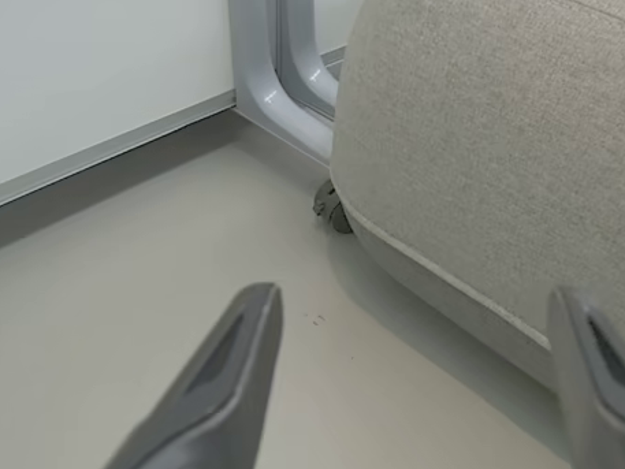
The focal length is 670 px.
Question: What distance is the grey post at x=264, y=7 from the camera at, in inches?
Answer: Roughly 29.1 in

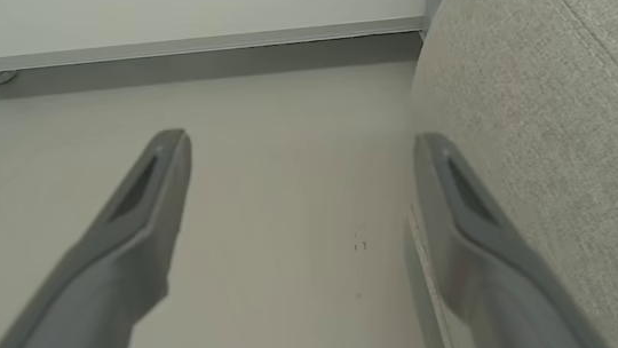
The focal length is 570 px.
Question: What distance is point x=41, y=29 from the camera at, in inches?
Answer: Roughly 25.1 in

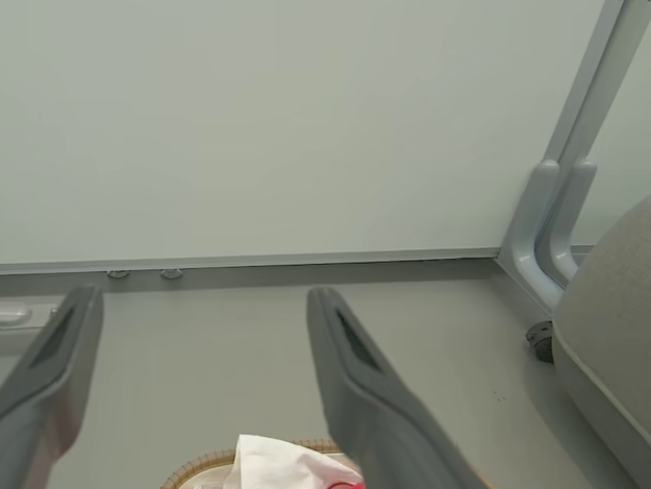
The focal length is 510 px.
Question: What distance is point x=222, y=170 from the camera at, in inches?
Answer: Roughly 30.1 in

